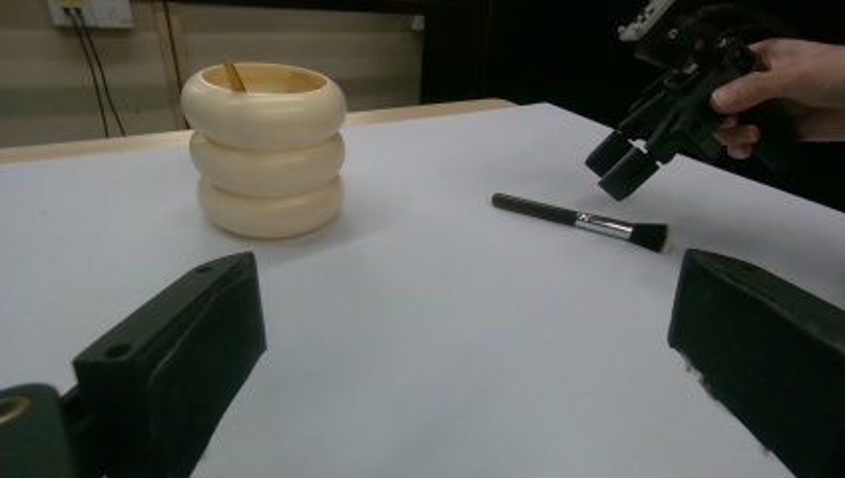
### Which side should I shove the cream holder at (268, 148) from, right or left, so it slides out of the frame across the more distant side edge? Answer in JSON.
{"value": "left"}

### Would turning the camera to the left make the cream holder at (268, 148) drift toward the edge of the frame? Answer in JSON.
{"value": "no"}

